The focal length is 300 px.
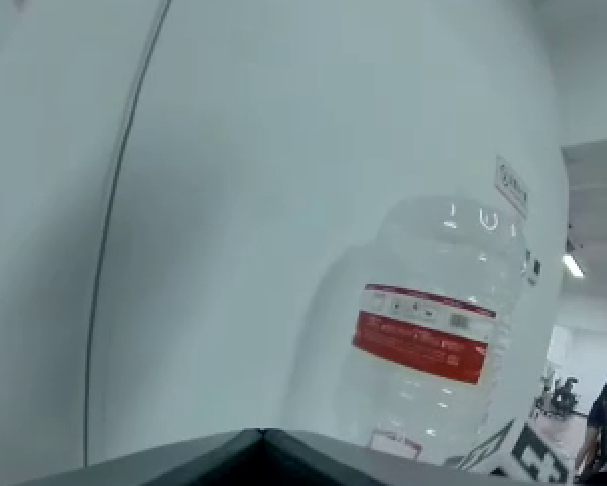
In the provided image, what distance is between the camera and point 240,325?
0.46 meters

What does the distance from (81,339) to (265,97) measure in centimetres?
47.4

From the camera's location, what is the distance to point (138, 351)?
0.38 m

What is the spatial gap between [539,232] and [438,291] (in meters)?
0.93

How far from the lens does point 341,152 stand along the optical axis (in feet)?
1.86

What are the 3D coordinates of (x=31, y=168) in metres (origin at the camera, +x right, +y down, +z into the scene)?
(-0.360, -0.115, 0.317)

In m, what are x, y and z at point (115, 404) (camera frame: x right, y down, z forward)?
(-0.270, 0.231, 0.351)

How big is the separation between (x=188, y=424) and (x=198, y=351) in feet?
0.41

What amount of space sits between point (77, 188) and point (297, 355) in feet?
1.43

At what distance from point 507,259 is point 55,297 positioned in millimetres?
634

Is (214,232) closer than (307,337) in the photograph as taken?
Yes

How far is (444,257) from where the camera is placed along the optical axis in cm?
40.6

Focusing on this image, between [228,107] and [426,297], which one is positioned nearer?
[426,297]

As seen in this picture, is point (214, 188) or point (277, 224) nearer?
point (214, 188)

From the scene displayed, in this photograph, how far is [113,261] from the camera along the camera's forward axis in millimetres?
370

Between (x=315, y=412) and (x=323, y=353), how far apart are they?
0.12 metres

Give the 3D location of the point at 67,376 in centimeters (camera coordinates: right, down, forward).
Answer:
(-32.5, 17.8, 31.9)

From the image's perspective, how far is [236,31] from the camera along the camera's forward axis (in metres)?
0.48

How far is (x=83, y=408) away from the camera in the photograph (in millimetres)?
325

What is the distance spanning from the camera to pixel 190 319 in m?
0.42

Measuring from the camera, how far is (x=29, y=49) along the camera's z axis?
1.021 ft
